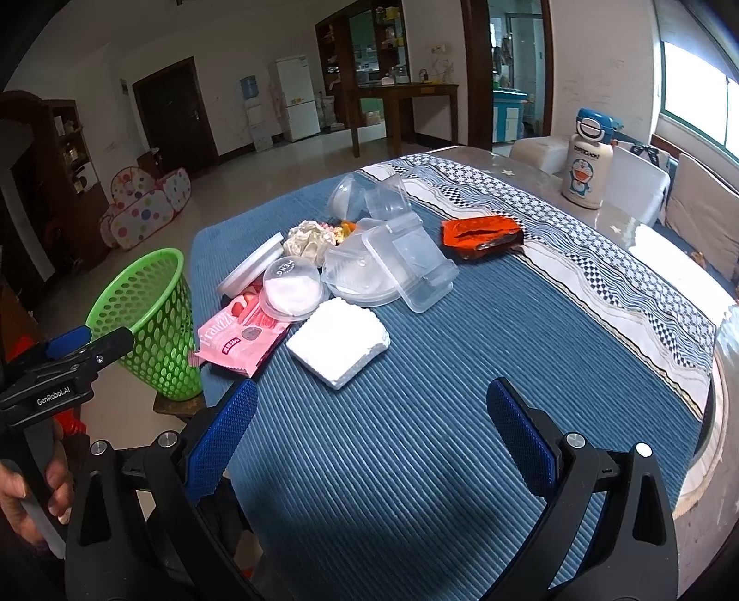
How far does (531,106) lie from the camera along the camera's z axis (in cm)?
292.2

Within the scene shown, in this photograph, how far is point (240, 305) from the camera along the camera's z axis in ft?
0.830

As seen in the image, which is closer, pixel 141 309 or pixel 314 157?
pixel 141 309

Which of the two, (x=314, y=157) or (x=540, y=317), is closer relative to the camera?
(x=540, y=317)

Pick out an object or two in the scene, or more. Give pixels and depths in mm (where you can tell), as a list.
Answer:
- snack wrapper (240, 340): 224 mm
- bottle (585, 159): 330 mm
- clear containers (396, 268)
- foam block (338, 341): 208 mm
- crumpled paper (307, 240): 278 mm
- round lid (251, 270): 258 mm

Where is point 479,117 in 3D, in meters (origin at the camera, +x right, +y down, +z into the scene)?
(1.036, -1.722, 2.181)

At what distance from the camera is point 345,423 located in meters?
0.187

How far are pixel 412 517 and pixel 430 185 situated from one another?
455 millimetres

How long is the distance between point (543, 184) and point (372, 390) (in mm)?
509

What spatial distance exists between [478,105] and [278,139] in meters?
3.351

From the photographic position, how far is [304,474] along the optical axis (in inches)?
6.34

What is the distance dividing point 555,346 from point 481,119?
280.0cm

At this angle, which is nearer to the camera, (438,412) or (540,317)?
(438,412)

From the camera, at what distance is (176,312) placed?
40.7 centimetres

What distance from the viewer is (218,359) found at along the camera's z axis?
20.3 cm

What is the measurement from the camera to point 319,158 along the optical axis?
9.696 ft

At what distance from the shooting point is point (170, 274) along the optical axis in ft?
1.682

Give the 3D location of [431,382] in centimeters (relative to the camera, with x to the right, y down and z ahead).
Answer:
(4.5, 6.2, 20.3)
